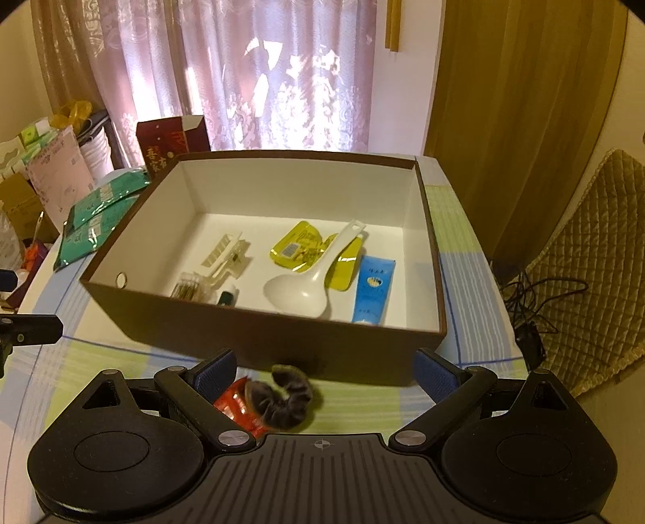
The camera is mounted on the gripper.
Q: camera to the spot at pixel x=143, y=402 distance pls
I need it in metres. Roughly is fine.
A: 0.08 metres.
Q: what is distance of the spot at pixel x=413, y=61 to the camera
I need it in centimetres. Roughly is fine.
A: 57 centimetres.
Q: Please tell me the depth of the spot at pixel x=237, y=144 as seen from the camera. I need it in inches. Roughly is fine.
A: 56 inches.
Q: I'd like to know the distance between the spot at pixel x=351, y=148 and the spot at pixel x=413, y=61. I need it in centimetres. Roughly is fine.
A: 88 centimetres.
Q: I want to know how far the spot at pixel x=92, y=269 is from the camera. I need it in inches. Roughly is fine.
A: 10 inches.
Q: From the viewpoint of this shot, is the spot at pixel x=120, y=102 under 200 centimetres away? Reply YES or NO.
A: YES.
